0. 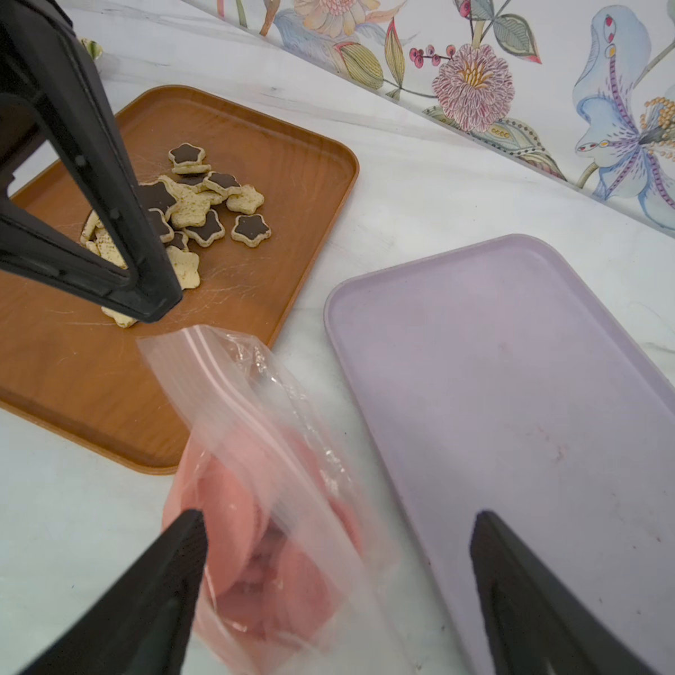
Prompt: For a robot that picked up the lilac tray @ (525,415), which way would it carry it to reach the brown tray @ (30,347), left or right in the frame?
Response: left

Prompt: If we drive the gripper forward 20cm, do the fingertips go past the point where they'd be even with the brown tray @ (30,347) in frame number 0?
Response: yes

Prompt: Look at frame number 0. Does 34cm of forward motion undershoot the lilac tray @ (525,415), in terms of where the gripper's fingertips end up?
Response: no

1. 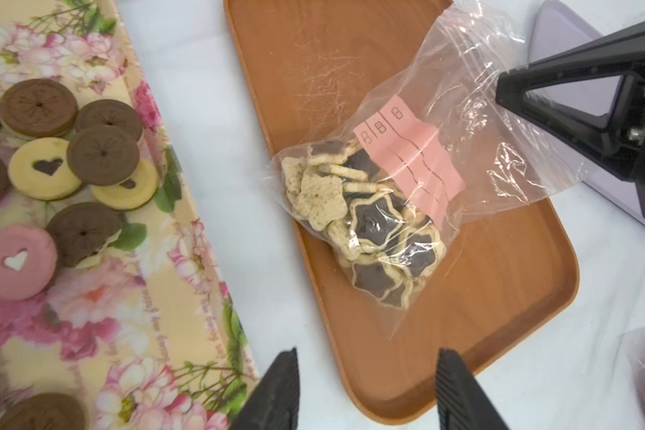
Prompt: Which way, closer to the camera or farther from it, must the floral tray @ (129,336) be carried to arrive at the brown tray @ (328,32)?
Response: farther

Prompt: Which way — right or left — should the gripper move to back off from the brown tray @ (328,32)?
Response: right

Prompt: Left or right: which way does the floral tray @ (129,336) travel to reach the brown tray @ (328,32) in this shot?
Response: right

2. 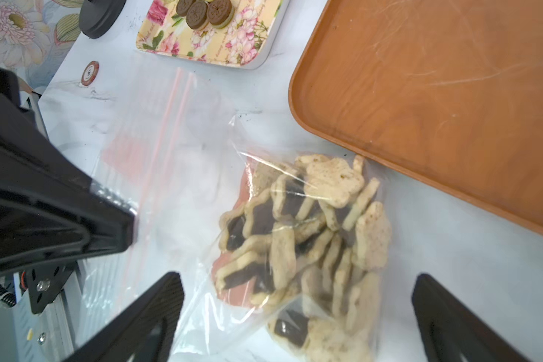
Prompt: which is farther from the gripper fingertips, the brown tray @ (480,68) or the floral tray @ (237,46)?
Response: the floral tray

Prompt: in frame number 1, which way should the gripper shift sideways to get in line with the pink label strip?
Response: right

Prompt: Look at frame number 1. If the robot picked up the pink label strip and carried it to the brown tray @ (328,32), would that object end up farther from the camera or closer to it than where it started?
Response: farther

